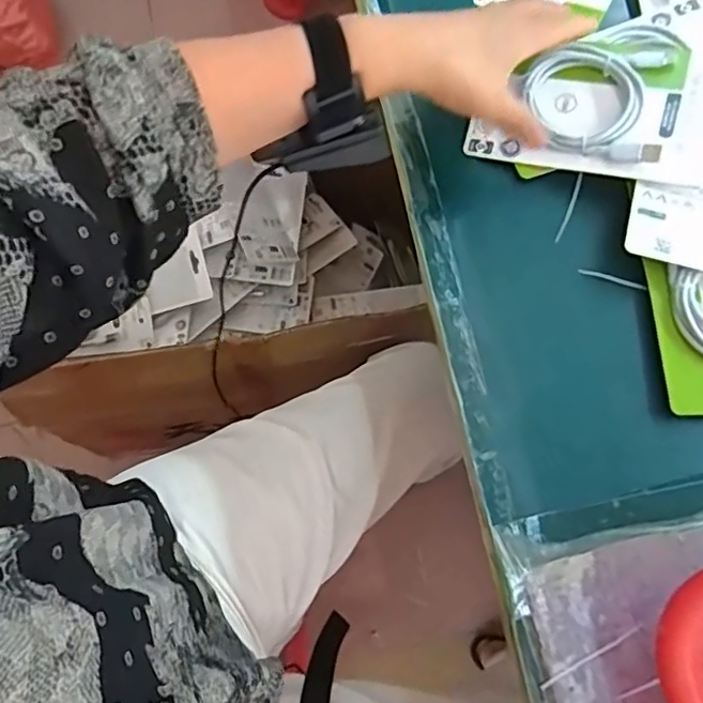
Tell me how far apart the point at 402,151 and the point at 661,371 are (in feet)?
0.77

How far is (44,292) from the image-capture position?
308mm

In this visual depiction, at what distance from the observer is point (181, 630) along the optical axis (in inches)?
12.58

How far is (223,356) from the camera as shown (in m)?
0.69

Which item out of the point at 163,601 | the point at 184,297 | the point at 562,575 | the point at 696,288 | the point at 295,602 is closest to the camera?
the point at 163,601

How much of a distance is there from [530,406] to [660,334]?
0.10m

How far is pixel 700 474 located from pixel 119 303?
0.38 meters

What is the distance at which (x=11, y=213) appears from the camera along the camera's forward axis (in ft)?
0.86

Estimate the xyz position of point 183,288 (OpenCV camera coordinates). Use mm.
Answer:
(-212, -80, 768)

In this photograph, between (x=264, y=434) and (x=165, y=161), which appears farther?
(x=264, y=434)

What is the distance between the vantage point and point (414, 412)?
596 millimetres

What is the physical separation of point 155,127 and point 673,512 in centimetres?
37.5

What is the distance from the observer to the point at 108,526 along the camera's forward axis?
29.1 cm

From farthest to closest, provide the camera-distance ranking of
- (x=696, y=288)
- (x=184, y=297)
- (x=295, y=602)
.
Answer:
(x=184, y=297) > (x=295, y=602) > (x=696, y=288)

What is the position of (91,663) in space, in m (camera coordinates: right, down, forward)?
(-0.095, 0.113, 0.223)

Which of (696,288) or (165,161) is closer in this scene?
(165,161)

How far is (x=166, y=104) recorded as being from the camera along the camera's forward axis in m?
0.32

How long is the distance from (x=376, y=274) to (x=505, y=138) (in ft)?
1.75

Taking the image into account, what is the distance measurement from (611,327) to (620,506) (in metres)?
0.12

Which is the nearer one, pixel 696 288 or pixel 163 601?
pixel 163 601

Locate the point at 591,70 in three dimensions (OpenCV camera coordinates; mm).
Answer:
(172, -203, 443)

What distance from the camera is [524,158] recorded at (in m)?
0.44

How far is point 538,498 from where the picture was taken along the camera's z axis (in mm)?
385
